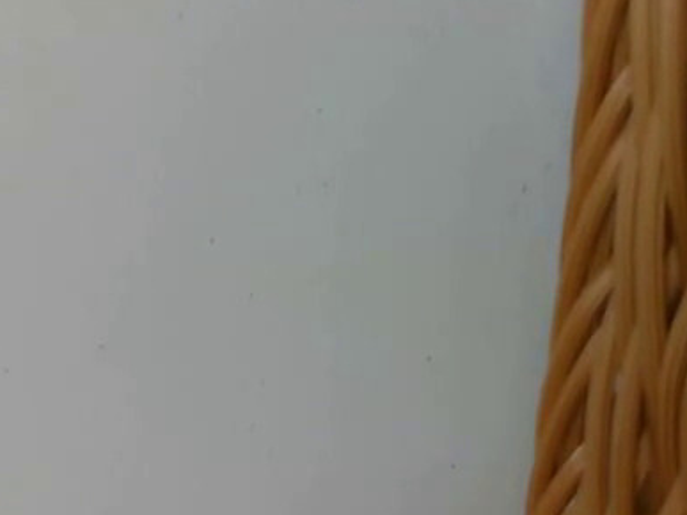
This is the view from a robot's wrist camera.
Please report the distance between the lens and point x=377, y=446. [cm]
About 25.3 cm from the camera.

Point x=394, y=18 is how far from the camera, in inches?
The camera is 9.5 in from point x=394, y=18.

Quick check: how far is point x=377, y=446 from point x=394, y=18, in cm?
The distance is about 9.7 cm.

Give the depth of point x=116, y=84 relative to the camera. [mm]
Looks like 214 mm.

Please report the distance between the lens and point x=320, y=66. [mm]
234 mm, roughly.

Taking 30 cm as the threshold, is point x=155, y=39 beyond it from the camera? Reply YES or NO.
NO.

